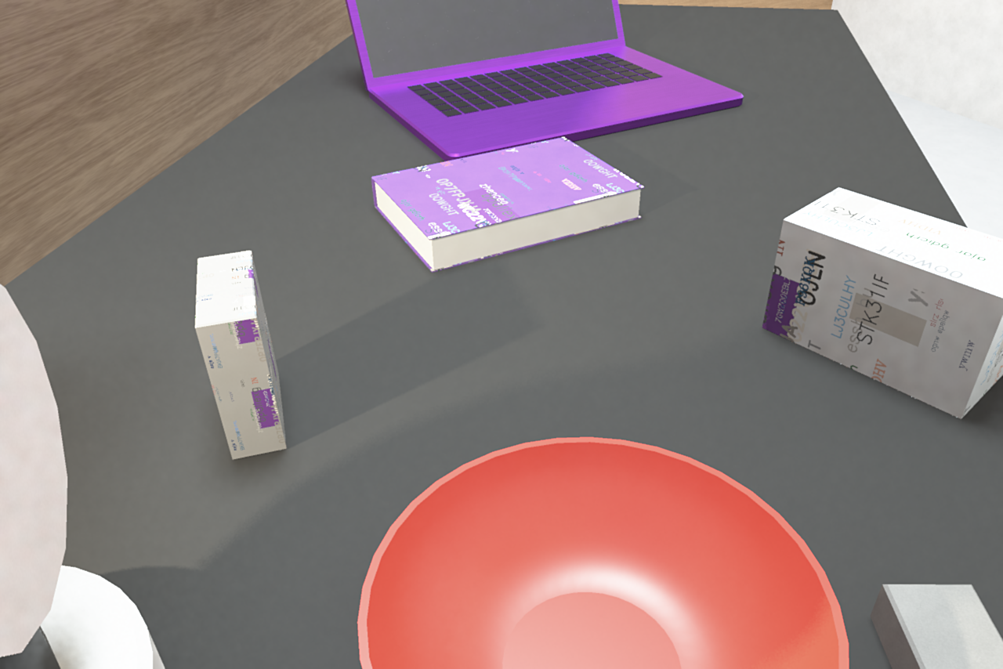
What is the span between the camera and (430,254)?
567mm

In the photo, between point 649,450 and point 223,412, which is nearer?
point 649,450

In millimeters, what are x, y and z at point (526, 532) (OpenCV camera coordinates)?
(11, 86, 348)

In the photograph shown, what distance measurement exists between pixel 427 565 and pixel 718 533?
0.396ft

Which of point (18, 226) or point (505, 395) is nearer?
point (505, 395)

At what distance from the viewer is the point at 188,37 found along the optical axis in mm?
882

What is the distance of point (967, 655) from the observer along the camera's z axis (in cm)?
28.8

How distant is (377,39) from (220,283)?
22.37 inches

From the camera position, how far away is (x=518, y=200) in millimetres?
602

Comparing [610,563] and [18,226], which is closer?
[610,563]

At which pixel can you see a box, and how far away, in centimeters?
[239, 354], 37.9 centimeters

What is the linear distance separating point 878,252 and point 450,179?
1.082 ft

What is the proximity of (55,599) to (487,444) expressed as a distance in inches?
8.02

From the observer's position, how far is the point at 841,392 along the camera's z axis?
0.448 metres

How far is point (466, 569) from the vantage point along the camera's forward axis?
33.2 centimetres

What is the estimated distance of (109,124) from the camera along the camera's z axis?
0.771 meters

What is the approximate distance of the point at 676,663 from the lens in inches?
12.13

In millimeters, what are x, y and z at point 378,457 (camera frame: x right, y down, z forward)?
(-64, 63, 412)
